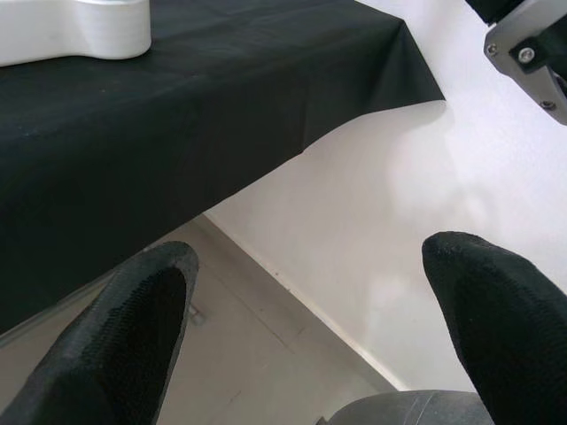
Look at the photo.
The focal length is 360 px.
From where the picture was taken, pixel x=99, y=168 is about 23.8 cm away.
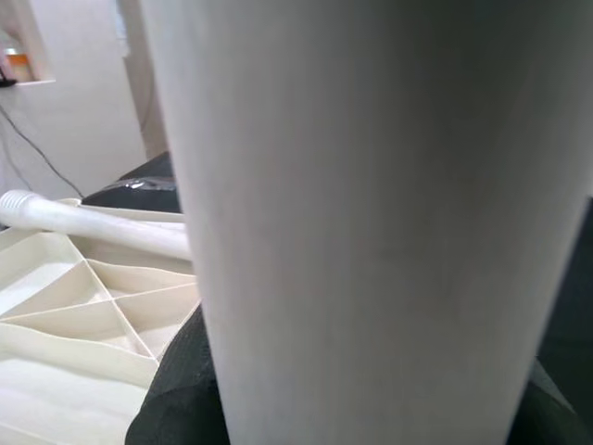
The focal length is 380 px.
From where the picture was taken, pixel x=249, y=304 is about 5.6 cm away.
